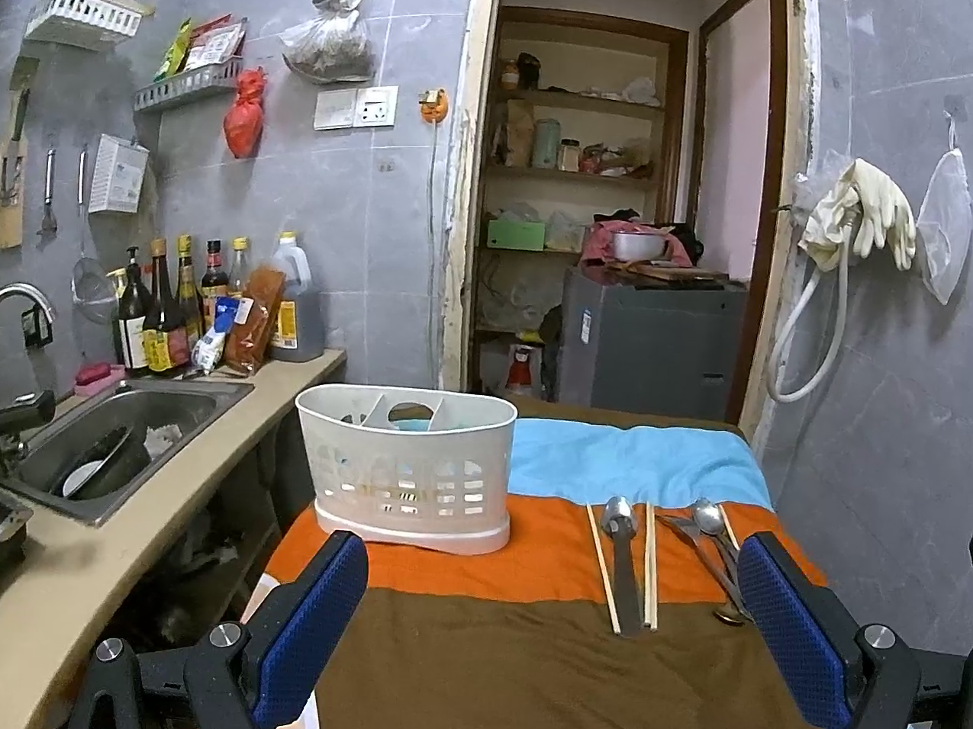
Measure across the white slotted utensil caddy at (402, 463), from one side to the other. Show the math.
Actual size ≈ 13.8 cm
Edge pixels: (397, 544), (408, 388)
Apparent size = √((408 − 397)² + (544 − 388)²) = 156 px
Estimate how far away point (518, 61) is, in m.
1.73
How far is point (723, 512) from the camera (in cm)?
48.8
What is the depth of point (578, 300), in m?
1.47
